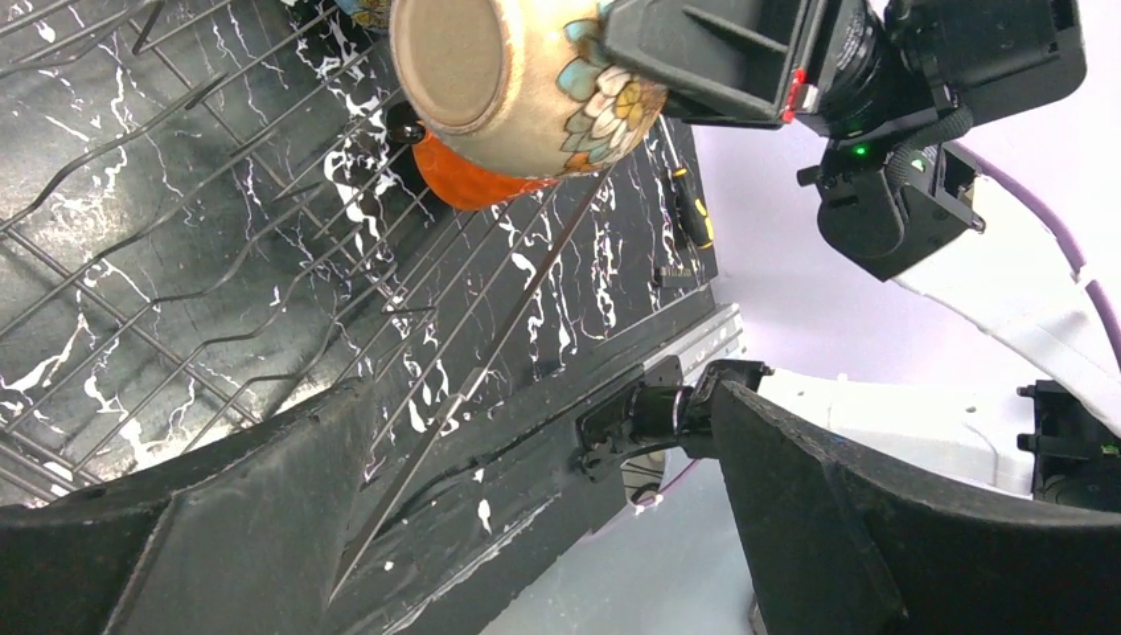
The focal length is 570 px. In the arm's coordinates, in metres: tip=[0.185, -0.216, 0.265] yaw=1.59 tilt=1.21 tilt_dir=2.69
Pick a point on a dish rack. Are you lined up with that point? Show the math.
Dish rack: at (235, 257)
Going straight down, the gripper lands at: (209, 387)
Offset right in the picture ≈ 0.014 m
Offset up in the picture ≈ 0.075 m
Picture right, in the arm's axes = (cos(yaw), sin(yaw)) = (cos(1.59), sin(1.59)) = (-0.019, 1.000)
Picture up, in the arm's axes = (-sin(yaw), cos(yaw)) = (-1.000, -0.019)
Move = offset right · picture right + offset up · picture up = 0.014 · (-0.019, 1.000) + 0.075 · (-1.000, -0.019) = (-0.075, 0.013) m
Goal = tip + move = (0.185, -0.216) + (-0.075, 0.013) = (0.110, -0.203) m
Length of the move = √((-0.075)² + 0.013²) = 0.076 m
Lined up (within 0.02 m)? 0.076 ≥ 0.02, so no
